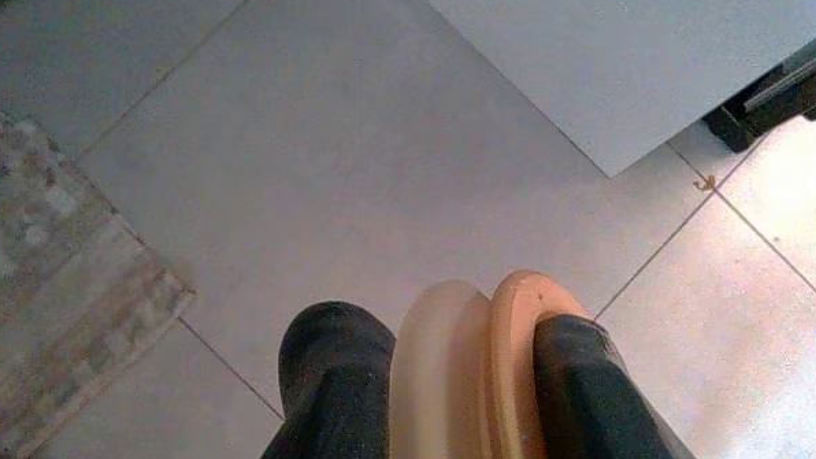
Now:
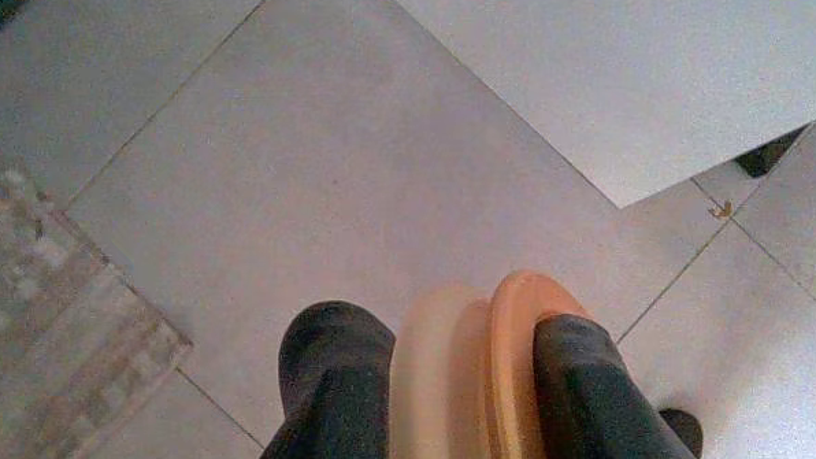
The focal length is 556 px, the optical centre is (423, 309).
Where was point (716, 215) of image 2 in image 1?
[701, 187]
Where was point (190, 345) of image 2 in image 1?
[194, 295]
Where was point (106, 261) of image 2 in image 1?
[113, 211]
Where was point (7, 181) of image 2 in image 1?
[20, 131]
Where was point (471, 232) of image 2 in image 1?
[468, 195]
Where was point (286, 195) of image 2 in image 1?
[292, 154]
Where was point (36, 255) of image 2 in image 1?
[45, 203]
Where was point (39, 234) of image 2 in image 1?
[49, 183]
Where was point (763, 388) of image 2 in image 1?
[742, 352]
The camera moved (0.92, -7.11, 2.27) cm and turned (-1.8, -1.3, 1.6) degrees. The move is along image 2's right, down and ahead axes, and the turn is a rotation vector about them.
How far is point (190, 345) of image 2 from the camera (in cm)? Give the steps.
Same point in image 1: (194, 295)
Lens distortion: small
Without the rotation = (194, 295) rotated by (1.8, 1.3, -1.6) degrees = (208, 284)
Parallax in y = 284 - 345 = -61 px
Pixels from centre = 284 - 309 = -25 px
Depth = (focal length × move down - pixels from centre × move ahead) / parallax = (556 × (-7.11) - (-25) × 2.27) / (-61) = (-3953.16 - (-56.75)) / (-61) = -3896.41 / (-61) = 63.9 cm
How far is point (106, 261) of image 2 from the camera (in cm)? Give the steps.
Same point in image 1: (113, 211)
Lens distortion: small
Without the rotation = (113, 211) rotated by (1.8, 1.3, -1.6) degrees = (125, 203)
Parallax in y = 203 - 261 = -58 px
Pixels from centre = 203 - 309 = -106 px
Depth = (focal length × move down - pixels from centre × move ahead) / parallax = (556 × (-7.11) - (-106) × 2.27) / (-58) = (-3953.16 - (-240.62)) / (-58) = -3712.54 / (-58) = 64.0 cm
